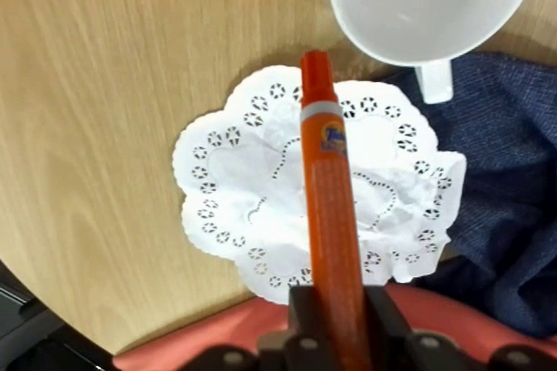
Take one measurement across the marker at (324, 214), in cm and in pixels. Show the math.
Physical size ≈ 1.4 cm
Edges: (308, 216), (354, 211)
Size in pixels = √((354 − 308)² + (216 − 211)²) = 46 px
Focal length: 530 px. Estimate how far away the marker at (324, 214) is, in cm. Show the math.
Depth = focal length × physical size ÷ size in pixels = 530 × 1.4 ÷ 46 = 16.1 cm
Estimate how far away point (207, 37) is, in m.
0.35
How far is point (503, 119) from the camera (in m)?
0.39
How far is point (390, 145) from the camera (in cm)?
38.6
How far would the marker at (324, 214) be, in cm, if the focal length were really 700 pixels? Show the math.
Depth = focal length × physical size ÷ size in pixels = 700 × 1.4 ÷ 46 = 21.3 cm
